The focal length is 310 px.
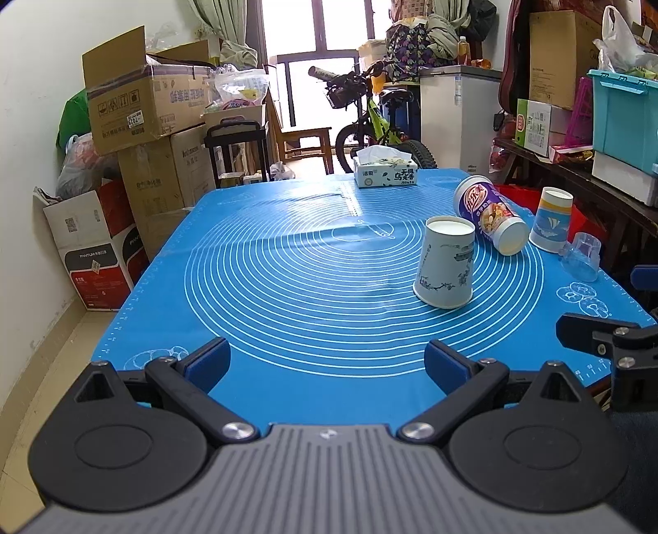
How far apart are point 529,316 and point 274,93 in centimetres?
269.9

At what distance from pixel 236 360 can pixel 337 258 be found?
0.195 m

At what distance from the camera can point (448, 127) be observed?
1514 mm

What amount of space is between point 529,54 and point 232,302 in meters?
1.491

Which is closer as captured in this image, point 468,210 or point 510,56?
point 468,210

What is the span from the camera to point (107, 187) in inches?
33.05

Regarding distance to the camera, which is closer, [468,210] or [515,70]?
[468,210]

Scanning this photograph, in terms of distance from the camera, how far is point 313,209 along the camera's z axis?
0.562 meters

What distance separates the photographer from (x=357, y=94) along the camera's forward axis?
4.903 feet

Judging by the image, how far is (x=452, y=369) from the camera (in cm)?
10.9

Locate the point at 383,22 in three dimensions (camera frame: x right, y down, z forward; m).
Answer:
(0.557, -2.559, 2.401)

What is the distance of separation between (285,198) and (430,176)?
362 mm

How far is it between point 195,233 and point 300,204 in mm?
208

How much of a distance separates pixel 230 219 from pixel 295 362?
38.4 centimetres

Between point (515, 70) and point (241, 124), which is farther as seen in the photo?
point (515, 70)

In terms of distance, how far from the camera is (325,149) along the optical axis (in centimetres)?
202.9

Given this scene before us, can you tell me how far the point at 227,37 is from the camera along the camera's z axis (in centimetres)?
144.7

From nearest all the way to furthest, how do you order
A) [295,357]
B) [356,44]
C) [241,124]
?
[295,357], [241,124], [356,44]

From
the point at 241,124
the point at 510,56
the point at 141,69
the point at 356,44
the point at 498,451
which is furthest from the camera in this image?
the point at 356,44

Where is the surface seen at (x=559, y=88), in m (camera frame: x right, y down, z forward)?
(0.865, -0.681, 0.758)

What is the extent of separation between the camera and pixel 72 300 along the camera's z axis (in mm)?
996

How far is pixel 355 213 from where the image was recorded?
0.531 m

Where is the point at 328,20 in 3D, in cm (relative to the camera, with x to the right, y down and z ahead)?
(-2.0, -256.2, 240.8)
